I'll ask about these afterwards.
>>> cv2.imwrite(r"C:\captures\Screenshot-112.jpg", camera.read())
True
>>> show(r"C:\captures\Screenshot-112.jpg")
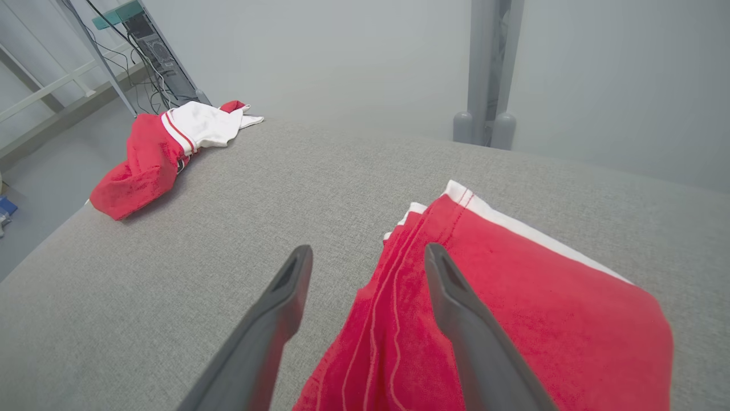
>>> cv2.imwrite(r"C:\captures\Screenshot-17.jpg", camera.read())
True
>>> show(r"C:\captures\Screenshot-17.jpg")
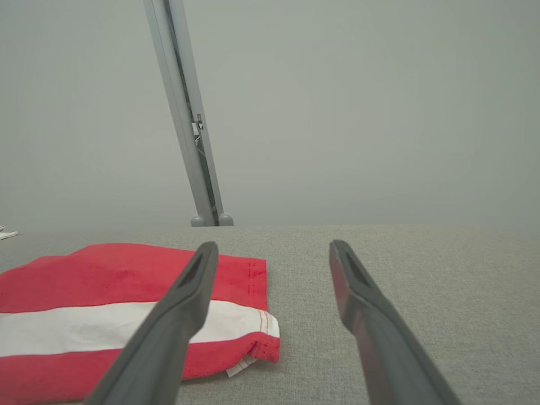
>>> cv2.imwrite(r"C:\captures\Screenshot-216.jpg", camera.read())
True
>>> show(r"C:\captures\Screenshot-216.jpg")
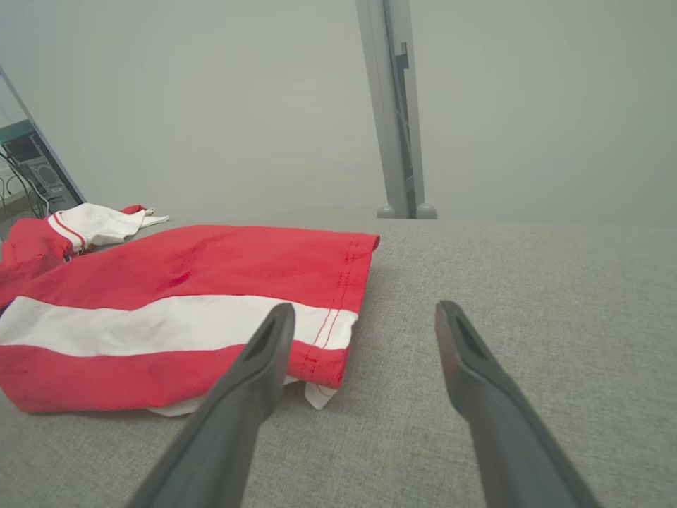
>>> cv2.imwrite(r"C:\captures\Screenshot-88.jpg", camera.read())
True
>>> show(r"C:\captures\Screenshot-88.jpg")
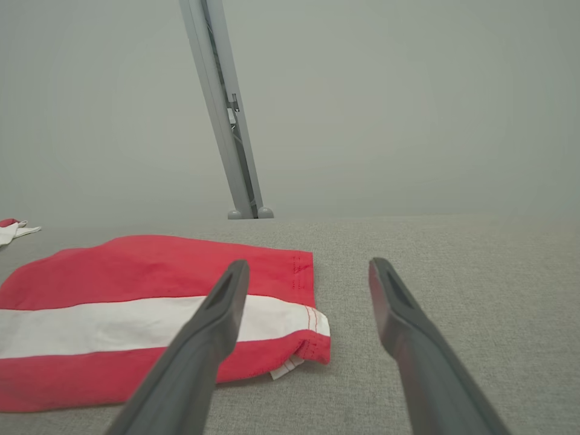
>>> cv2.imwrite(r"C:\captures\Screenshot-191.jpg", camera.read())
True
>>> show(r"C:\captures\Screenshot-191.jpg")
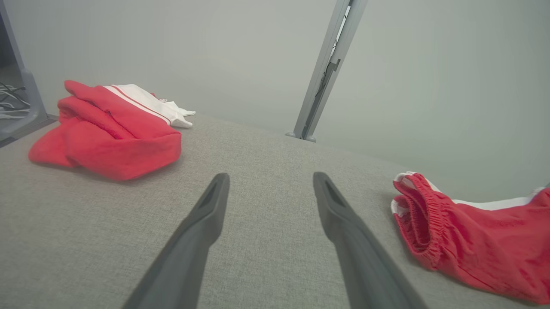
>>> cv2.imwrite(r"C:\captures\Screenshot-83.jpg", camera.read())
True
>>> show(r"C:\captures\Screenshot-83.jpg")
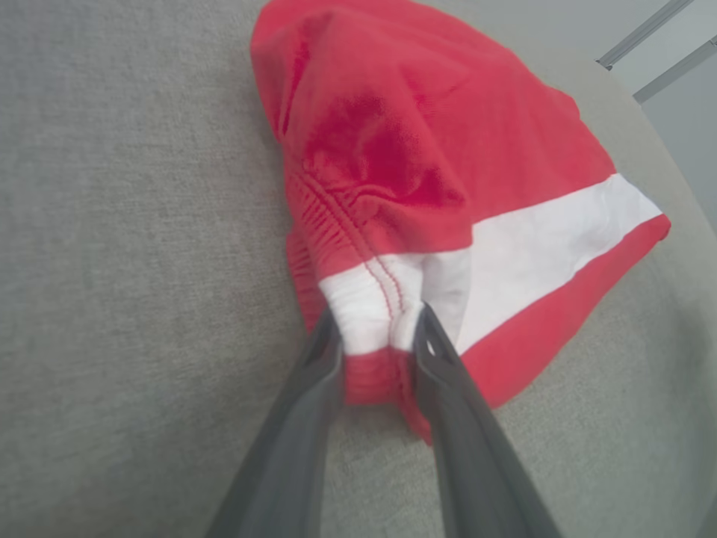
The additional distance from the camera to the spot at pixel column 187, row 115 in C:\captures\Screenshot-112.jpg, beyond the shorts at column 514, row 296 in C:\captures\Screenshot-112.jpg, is 27cm.
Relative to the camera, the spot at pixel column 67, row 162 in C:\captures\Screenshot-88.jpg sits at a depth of 74cm.
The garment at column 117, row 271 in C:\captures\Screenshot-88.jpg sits 24cm from the camera.
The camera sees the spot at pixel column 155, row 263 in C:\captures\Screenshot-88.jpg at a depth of 24cm.
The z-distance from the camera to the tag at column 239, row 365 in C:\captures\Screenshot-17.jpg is 21cm.
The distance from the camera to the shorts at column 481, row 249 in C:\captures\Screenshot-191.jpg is 21cm.
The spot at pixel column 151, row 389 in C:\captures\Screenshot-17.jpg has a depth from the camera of 5cm.
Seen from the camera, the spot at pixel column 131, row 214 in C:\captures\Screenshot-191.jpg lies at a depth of 20cm.
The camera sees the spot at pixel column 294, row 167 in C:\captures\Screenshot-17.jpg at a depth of 65cm.
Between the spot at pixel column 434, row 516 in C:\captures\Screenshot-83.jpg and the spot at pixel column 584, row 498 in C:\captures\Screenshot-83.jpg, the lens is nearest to the spot at pixel column 434, row 516 in C:\captures\Screenshot-83.jpg.
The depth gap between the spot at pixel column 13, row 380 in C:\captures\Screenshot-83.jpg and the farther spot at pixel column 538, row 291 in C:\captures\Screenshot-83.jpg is 5cm.
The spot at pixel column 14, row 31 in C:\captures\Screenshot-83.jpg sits 12cm from the camera.
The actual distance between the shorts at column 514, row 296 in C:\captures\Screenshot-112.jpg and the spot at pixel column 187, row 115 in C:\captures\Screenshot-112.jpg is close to 47cm.
